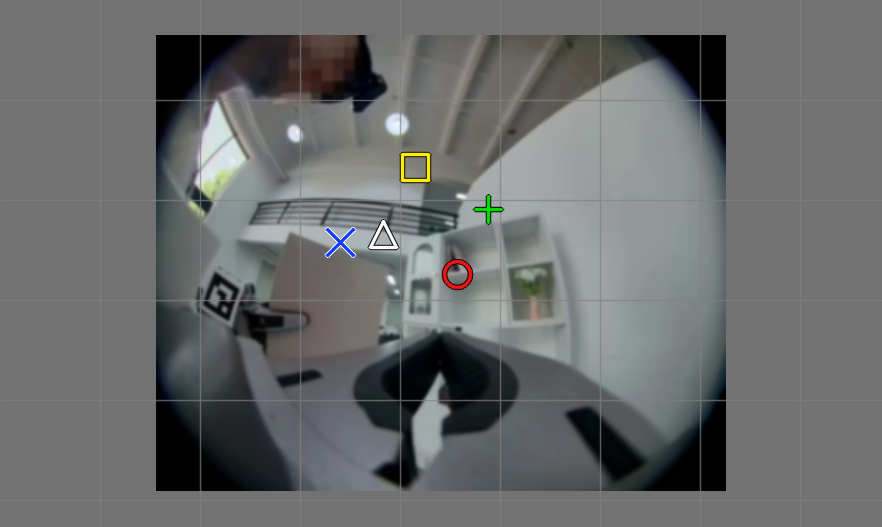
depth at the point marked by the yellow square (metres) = 3.47
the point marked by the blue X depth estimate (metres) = 2.25
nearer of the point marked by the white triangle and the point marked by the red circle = point marked by the red circle
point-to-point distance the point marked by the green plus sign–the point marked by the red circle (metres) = 1.31
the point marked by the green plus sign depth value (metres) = 1.72
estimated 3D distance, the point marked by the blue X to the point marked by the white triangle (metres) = 0.88
